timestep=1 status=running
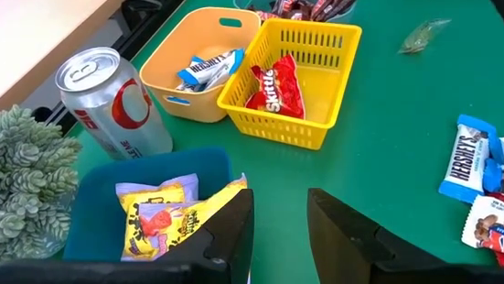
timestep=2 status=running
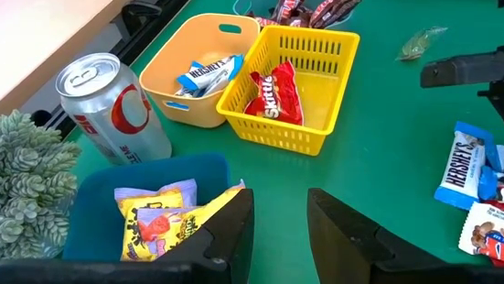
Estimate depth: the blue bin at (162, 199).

10.1 inches

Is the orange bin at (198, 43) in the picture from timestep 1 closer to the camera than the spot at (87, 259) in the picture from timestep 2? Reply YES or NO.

NO

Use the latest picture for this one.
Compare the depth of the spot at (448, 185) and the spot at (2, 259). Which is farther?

the spot at (448, 185)

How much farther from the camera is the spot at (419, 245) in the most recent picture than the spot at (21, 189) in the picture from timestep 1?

1.7 inches

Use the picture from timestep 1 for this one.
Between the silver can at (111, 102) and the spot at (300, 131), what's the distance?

6.6 inches

